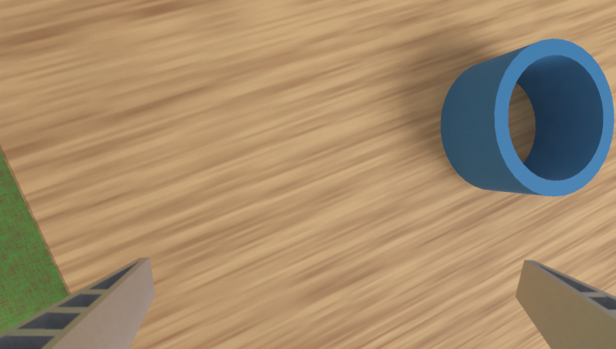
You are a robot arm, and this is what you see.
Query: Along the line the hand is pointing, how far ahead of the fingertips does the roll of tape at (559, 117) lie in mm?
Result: 167
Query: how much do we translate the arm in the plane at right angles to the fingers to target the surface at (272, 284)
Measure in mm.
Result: left 28 and down 77
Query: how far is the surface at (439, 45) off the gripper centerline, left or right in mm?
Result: right 85
